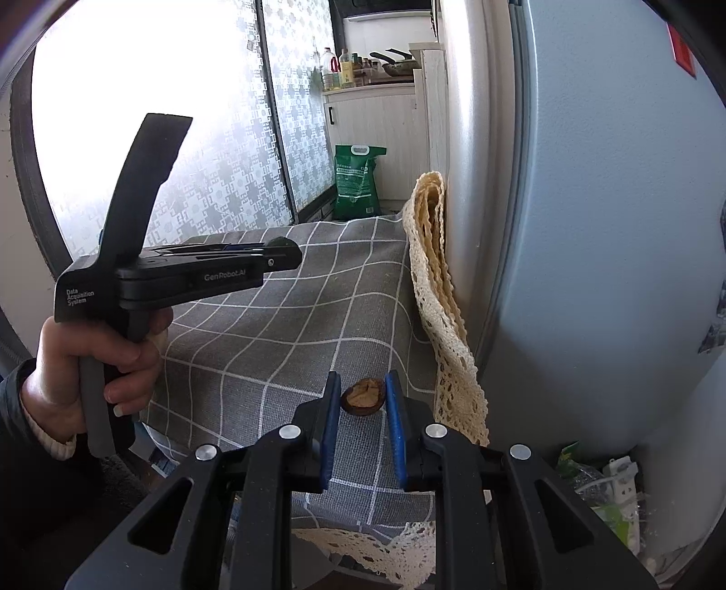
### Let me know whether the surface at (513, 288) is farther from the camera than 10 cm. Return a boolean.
true

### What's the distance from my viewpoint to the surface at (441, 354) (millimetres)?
189 mm

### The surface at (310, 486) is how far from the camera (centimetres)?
6.5 cm

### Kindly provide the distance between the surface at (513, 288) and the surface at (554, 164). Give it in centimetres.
8.7 cm

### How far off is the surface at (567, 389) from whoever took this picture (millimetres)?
197 mm

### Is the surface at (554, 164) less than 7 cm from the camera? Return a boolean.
false

